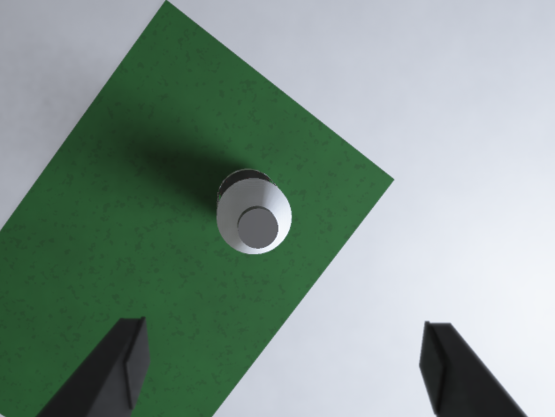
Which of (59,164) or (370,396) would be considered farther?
(370,396)

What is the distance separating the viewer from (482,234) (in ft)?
1.985

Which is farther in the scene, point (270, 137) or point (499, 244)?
point (499, 244)

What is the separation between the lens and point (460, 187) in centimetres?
59.5

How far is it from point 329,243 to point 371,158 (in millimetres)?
97

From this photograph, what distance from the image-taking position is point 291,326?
600 millimetres

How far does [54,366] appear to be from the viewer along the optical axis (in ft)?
1.903

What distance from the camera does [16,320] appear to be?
1.867ft

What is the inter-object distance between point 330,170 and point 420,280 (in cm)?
15.4

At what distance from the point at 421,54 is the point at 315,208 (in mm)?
187

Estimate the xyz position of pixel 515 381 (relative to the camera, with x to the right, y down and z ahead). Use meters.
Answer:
(0.267, 0.193, 0.636)

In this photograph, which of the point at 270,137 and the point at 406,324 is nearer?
the point at 270,137

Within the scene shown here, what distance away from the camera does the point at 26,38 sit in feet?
1.739

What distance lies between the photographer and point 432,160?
0.587m

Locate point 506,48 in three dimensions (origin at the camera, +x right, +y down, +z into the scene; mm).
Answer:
(233, -162, 577)

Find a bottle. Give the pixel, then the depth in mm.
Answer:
(252, 212), 416 mm

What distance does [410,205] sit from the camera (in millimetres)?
592

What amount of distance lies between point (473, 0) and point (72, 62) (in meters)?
0.396
